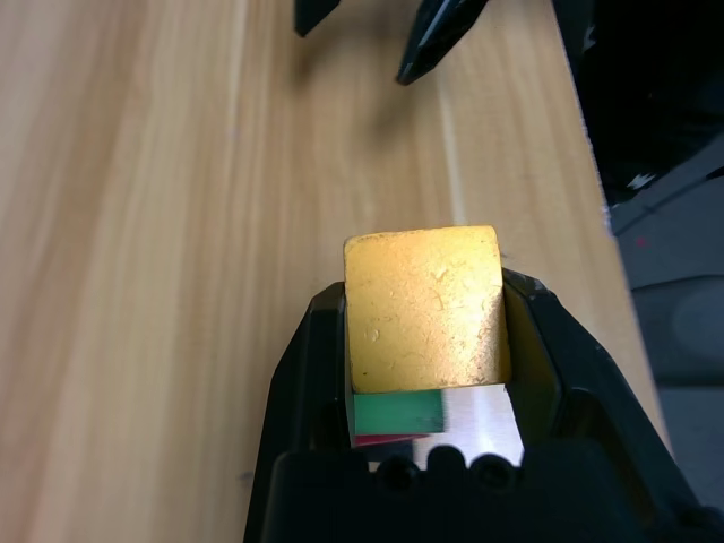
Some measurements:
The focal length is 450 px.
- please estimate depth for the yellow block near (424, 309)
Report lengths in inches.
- about 4.5 in
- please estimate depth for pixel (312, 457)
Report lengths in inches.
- about 2.5 in
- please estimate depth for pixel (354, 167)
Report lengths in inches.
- about 11.4 in
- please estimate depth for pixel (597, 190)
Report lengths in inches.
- about 10.8 in
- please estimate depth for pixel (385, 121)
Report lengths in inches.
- about 11.9 in
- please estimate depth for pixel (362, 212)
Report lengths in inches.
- about 10.9 in
